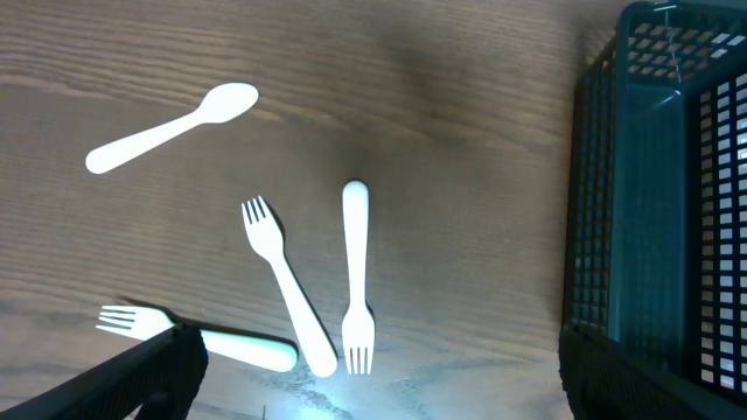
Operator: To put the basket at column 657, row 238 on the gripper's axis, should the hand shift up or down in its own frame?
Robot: down
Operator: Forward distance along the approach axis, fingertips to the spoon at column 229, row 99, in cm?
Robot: 27.8 centimeters
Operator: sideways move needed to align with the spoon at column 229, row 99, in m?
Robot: left by 0.132 meters
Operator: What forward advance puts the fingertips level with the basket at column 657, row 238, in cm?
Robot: 21.3 centimeters
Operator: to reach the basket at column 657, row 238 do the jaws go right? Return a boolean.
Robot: true
